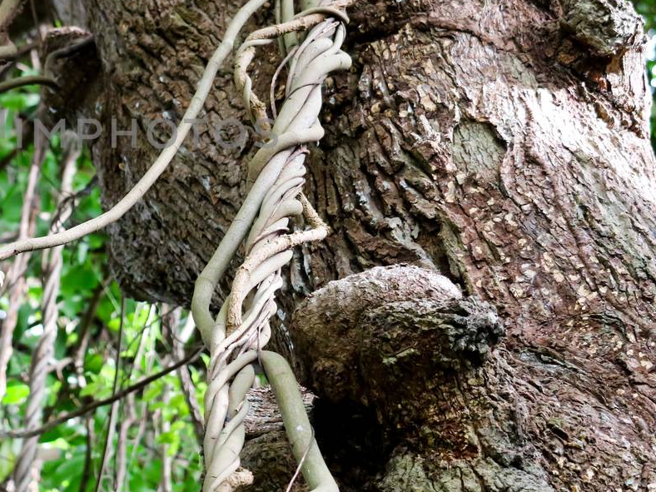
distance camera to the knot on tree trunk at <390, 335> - 1.59 metres
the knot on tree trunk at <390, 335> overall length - 0.18 metres
